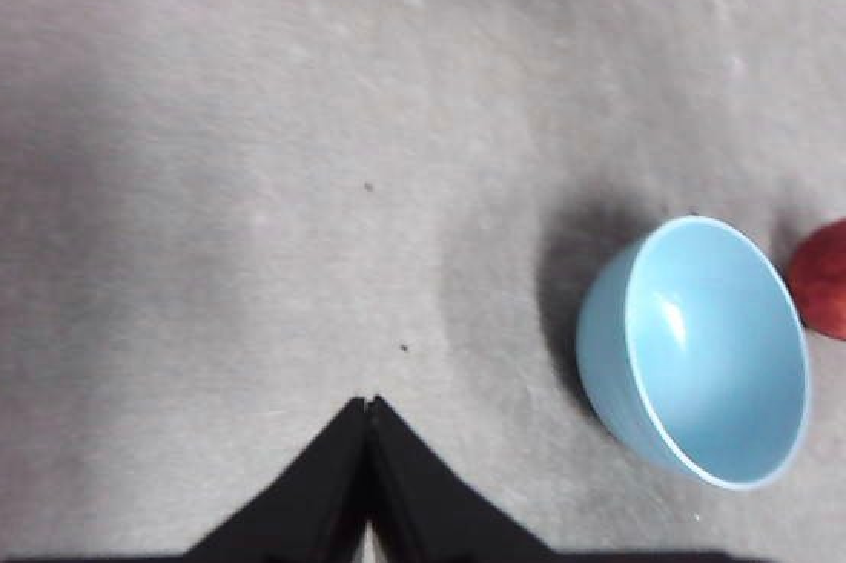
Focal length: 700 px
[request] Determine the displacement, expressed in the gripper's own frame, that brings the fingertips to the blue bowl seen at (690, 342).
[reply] Right by 0.166 meters / down by 0.087 meters / forward by 0.222 meters
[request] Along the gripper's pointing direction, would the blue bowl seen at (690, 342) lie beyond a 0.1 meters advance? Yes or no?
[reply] Yes
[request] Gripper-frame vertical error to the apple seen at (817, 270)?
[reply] Down by 0.066 meters
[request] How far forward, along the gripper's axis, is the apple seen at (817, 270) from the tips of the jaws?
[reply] 0.275 meters
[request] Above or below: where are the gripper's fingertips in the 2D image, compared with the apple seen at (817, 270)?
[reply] Below
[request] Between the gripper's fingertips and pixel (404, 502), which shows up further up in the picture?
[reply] The gripper's fingertips
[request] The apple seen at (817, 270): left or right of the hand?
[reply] Right
